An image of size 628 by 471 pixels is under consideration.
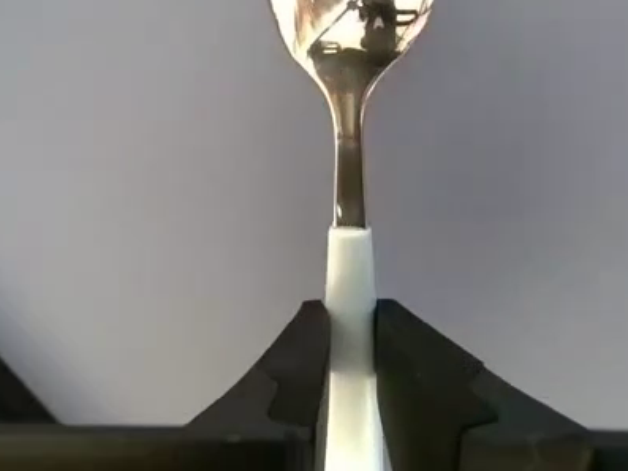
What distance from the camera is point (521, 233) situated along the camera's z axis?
0.108 meters

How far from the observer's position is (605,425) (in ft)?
0.384

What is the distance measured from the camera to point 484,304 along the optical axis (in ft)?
0.374

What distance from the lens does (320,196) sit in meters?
0.114

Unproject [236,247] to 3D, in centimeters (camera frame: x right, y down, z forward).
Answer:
(-1.9, 0.3, 12.2)

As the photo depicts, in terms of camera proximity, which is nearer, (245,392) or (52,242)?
(245,392)

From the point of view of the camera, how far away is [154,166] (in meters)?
0.120

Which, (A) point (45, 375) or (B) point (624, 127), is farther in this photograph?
(A) point (45, 375)

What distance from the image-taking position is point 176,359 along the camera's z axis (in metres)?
0.136

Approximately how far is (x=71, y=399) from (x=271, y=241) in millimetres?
83

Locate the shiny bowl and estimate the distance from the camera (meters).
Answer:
(353, 0), 0.091 meters

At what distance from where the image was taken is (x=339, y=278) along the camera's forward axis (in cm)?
10.1

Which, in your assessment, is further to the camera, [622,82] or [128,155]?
[128,155]

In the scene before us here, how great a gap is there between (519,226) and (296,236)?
0.048 metres

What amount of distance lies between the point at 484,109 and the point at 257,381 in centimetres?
6.9

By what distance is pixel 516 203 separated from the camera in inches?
4.18

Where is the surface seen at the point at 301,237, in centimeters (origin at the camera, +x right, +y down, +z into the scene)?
(-0.3, 0.1, 11.8)
